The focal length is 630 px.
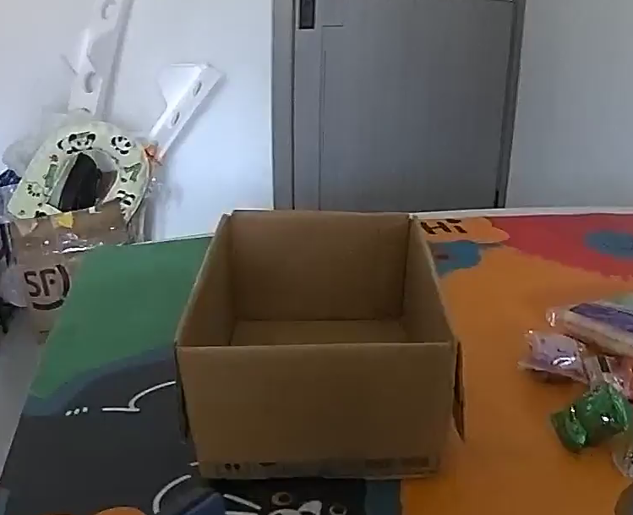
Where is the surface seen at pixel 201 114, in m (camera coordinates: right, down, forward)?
(-0.391, -0.477, 2.047)

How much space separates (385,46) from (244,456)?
1926mm

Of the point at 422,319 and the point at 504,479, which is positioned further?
the point at 422,319

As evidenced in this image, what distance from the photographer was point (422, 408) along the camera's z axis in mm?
336

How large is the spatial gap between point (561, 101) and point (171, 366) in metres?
1.728

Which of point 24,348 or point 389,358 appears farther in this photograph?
point 24,348

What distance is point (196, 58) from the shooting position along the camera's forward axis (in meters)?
1.976

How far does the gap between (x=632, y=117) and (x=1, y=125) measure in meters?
1.948

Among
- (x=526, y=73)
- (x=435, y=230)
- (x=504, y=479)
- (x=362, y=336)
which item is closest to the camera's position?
(x=504, y=479)

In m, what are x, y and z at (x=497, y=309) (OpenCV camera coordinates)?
(0.167, 0.046, 0.564)

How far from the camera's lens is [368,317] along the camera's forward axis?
531 mm

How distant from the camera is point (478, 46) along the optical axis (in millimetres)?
2111

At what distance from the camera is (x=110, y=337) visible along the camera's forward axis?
1.765ft

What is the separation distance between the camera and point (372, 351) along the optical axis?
1.059 ft

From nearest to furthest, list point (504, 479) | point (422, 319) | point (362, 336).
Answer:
point (504, 479) < point (422, 319) < point (362, 336)

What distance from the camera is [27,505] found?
1.157 feet

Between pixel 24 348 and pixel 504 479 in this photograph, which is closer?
pixel 504 479

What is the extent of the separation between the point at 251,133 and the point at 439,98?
664 millimetres

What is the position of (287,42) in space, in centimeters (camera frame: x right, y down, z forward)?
(-11.4, -71.0, 200.6)

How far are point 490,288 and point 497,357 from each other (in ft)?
0.422

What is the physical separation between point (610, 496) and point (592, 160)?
1.569 meters

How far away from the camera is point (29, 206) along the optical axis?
1.715 metres

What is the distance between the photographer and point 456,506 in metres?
0.343
